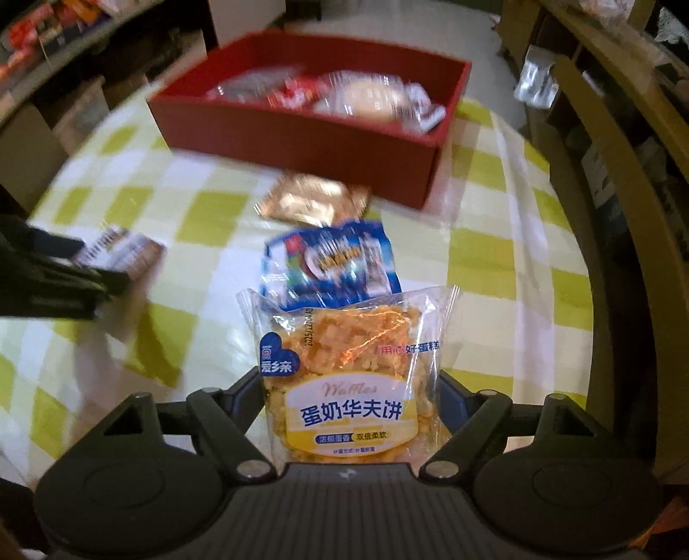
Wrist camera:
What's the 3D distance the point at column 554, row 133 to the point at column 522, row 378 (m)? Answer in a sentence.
The distance separating the point at column 554, row 133 and the point at column 522, row 378 is roughly 0.630 m.
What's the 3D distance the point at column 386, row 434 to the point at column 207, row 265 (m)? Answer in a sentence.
The distance separating the point at column 386, row 434 and the point at column 207, row 265 is roughly 0.181 m.
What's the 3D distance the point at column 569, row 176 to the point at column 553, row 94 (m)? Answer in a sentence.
The distance separating the point at column 569, row 176 and the point at column 553, row 94 is roughly 0.265 m.
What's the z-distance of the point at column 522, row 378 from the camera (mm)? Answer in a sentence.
The distance from the camera to the point at column 522, row 378 is 187 mm.
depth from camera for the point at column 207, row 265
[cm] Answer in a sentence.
Measured from the camera, the point at column 207, row 265 is 22.4 cm away.
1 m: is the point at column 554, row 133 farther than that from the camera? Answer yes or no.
no
